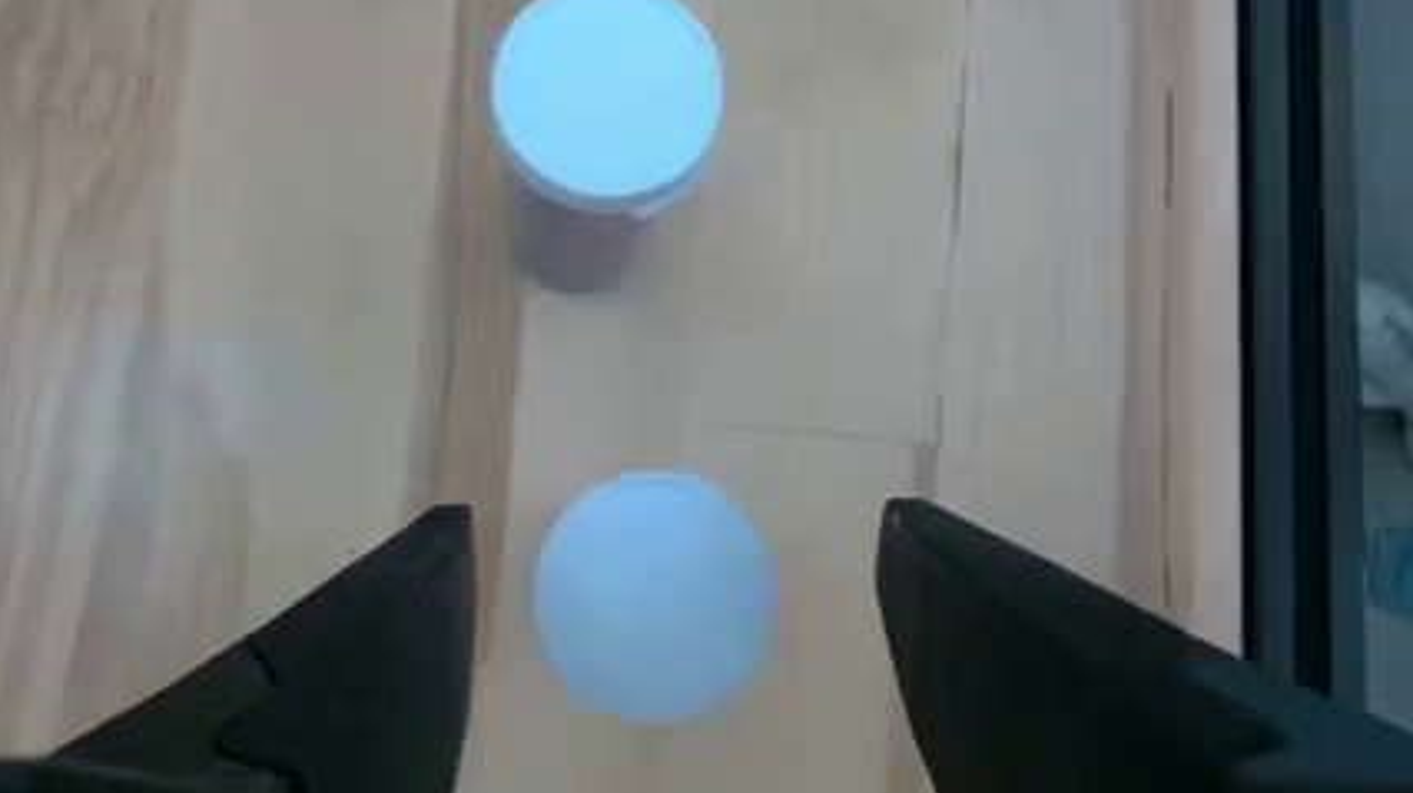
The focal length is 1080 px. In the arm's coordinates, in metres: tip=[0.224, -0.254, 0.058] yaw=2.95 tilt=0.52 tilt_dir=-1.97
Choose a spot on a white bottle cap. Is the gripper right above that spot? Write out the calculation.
White bottle cap: pixel (608, 61)
Spot straight below the gripper: (671, 553)
Offset right in the image ≈ -0.005 m
Offset up in the image ≈ 0.054 m
Image right, in the arm's axes = (cos(yaw), sin(yaw)) = (cos(2.95), sin(2.95)) = (-0.982, 0.190)
Image up, in the arm's axes = (-sin(yaw), cos(yaw)) = (-0.190, -0.982)
Move = offset right × image right + offset up × image up = -0.005 × (-0.982, 0.190) + 0.054 × (-0.190, -0.982) = (-0.005, -0.054) m
New position = tip + move = (0.224, -0.254) + (-0.005, -0.054) = (0.219, -0.308) m
Length of the move = √((-0.005)² + (-0.054)²) = 0.054 m
Lined up (within 0.02 m)? 0.054 ≥ 0.02, so no
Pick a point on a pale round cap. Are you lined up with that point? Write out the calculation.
Pale round cap: pixel (658, 585)
Spot straight below the gripper: (671, 553)
Offset right in the image ≈ -0.001 m
Offset up in the image ≈ -0.003 m
Image right, in the arm's axes = (cos(yaw), sin(yaw)) = (cos(2.95), sin(2.95)) = (-0.982, 0.190)
Image up, in the arm's axes = (-sin(yaw), cos(yaw)) = (-0.190, -0.982)
Move = offset right × image right + offset up × image up = -0.001 × (-0.982, 0.190) + (-0.003) × (-0.190, -0.982) = (0.002, 0.003) m
New position = tip + move = (0.224, -0.254) + (0.002, 0.003) = (0.226, -0.251) m
Length of the move = √(0.002² + 0.003²) = 0.004 m
Lined up (within 0.02 m)? 0.004 < 0.02, so yes
